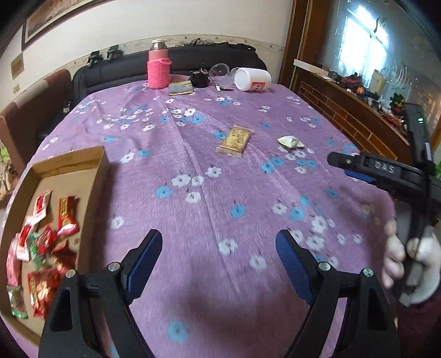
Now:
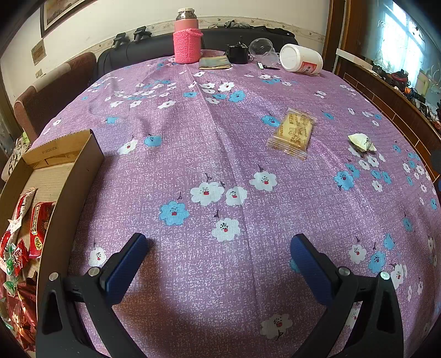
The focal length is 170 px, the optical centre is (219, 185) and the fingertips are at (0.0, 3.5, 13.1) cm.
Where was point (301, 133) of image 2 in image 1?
[239, 141]
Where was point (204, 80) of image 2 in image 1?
[173, 107]
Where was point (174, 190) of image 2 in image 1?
[162, 180]
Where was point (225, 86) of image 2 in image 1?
[189, 112]
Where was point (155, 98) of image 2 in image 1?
[138, 122]
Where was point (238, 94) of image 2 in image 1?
[198, 117]
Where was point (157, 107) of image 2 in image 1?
[142, 130]
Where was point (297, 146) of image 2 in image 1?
[235, 150]
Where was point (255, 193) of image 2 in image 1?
[208, 178]
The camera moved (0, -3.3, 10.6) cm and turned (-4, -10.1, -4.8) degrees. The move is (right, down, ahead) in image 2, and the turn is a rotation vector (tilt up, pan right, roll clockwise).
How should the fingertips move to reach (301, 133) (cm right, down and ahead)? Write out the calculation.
In image 1: (239, 141)
Lens distortion: too large to triangulate
Depth by eye ≈ 17.3 cm
Right of the camera ≈ 9.4 cm
Down from the camera ≈ -6.0 cm
Offset = (right, down, depth) − fingertips = (9.4, -6.0, 17.3) − (0.0, 3.5, 13.1) = (9.4, -9.5, 4.2) cm
Between the fingers? no
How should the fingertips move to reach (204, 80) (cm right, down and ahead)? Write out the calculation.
In image 1: (173, 107)
Lens distortion: too large to triangulate
Depth by eye ≈ 26.6 cm
Right of the camera ≈ -2.7 cm
Down from the camera ≈ -19.1 cm
Offset = (right, down, depth) − fingertips = (-2.7, -19.1, 26.6) − (0.0, 3.5, 13.1) = (-2.7, -22.6, 13.5) cm
Between the fingers? no
